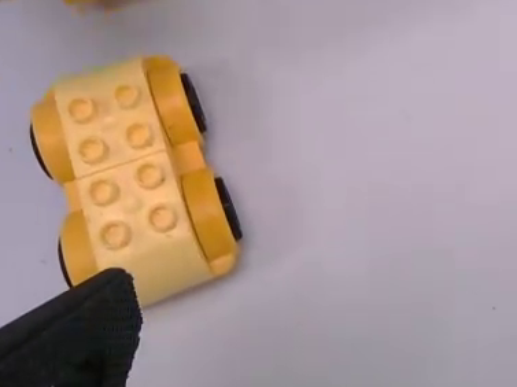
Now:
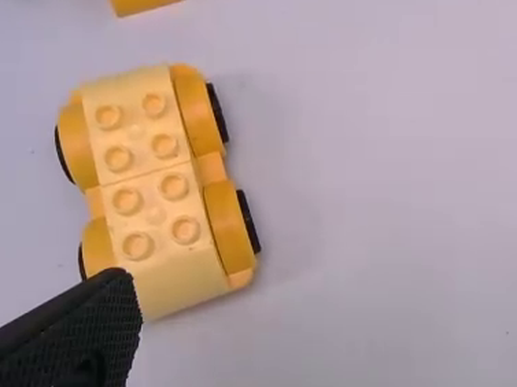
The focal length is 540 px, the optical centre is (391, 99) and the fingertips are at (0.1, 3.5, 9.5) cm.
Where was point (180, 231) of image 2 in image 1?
[157, 218]
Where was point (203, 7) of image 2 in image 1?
out of view
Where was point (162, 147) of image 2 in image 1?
[136, 137]
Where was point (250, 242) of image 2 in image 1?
[230, 228]
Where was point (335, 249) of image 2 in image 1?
[317, 232]
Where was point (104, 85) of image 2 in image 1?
[77, 79]
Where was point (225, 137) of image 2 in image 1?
[202, 126]
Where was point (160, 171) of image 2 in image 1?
[135, 161]
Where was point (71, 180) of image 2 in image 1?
[48, 174]
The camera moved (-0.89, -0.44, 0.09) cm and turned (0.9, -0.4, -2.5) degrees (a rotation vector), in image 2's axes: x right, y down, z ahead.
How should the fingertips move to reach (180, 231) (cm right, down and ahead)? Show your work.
Same point in image 1: (157, 218)
Lens distortion: small
Corrected for the turn = (157, 218) rotated by (-0.9, 0.4, 2.5) degrees = (156, 216)
Disparity in x = 156 - 180 = -24 px
Pixels from centre = 156 - 391 = -235 px
Depth = (focal length × move right - pixels from centre × move ahead) / disparity = (540 × (-0.89) - (-235) × 0.09) / (-24) = (-480.6 - (-21.15)) / (-24) = -459.45 / (-24) = 19.1 cm
Right of the camera = (x - centre x) × depth / focal length = (180 - 391) × 19.1 / 540 = -7.5 cm
Down from the camera = (y - centre y) × depth / focal length = (231 - 99) × 19.1 / 540 = 4.7 cm
From the fingertips = (right, down, depth) - fingertips = (-7.5, 4.7, 19.1) - (0.1, 3.5, 9.5) = (-7.6, 1.2, 9.6) cm
Would the fingertips close on that exact spot? no
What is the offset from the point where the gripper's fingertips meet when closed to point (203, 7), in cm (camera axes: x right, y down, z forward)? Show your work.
Same point in image 1: out of view, so can't triangulate
Depth ≈ 25.9 cm
Right of the camera = (x - centre x) × depth / focal length = (203 - 391) × 25.9 / 540 = -9.0 cm
Down from the camera = (y - centre y) × depth / focal length = (7 - 99) × 25.9 / 540 = -4.4 cm
From the fingertips = (right, down, depth) - fingertips = (-9.0, -4.4, 25.9) - (0.1, 3.5, 9.5) = (-9.1, -7.9, 16.4) cm
Would the fingertips close on that exact spot? no
